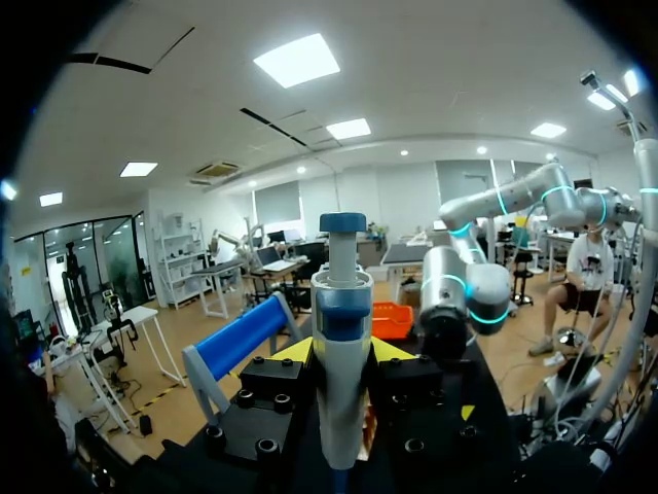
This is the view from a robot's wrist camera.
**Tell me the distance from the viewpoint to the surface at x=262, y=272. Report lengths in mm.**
Close to 2315 mm.

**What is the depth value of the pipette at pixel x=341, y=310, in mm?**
I'd say 77 mm.

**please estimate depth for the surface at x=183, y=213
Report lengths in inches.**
Roughly 160.0 in.

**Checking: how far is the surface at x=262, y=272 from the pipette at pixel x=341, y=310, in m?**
Approximately 2.399 m.

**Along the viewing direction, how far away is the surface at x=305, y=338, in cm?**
Roughly 78.8 cm.

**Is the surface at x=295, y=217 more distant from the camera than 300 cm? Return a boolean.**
True

